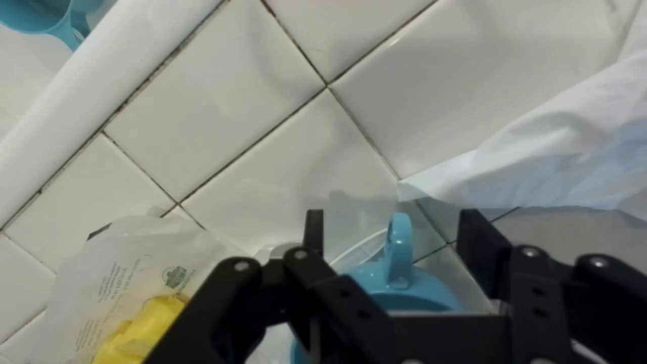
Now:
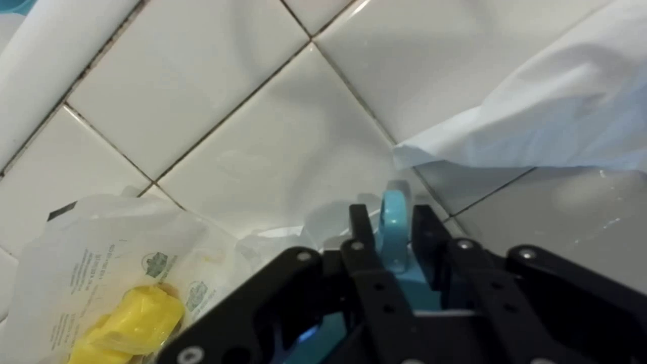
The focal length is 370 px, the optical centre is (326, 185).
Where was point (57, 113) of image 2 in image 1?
[94, 140]
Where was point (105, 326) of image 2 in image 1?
[128, 332]
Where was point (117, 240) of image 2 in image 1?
[142, 255]
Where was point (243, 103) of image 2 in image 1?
[263, 138]
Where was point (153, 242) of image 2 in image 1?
[174, 258]
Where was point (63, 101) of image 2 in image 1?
[101, 130]
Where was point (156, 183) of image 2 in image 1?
[180, 204]
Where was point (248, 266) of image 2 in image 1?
hidden
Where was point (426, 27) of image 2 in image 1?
[429, 79]
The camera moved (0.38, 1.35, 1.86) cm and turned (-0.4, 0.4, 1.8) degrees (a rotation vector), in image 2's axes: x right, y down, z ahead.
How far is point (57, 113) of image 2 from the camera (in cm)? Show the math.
Same point in image 1: (94, 140)
Lens distortion: small
Corrected for the turn = (94, 140) rotated by (0.4, -0.4, -1.8) degrees = (89, 145)
Parallax in x = 89 - 57 = 32 px
Pixels from centre = 89 - 326 = -237 px
Depth = (focal length × move right - pixels from centre × move ahead) / parallax = (370 × 0.38 - (-237) × 1.86) / 32 = (140.6 - (-440.82)) / 32 = 581.42 / 32 = 18.2 cm
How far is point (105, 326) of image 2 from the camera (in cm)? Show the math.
Same point in image 1: (128, 332)
Lens distortion: small
Corrected for the turn = (128, 332) rotated by (0.4, -0.4, -1.8) degrees = (130, 336)
Parallax in x = 130 - 105 = 25 px
Pixels from centre = 130 - 326 = -196 px
Depth = (focal length × move right - pixels from centre × move ahead) / parallax = (370 × 0.38 - (-196) × 1.86) / 25 = (140.6 - (-364.56)) / 25 = 505.16 / 25 = 20.2 cm
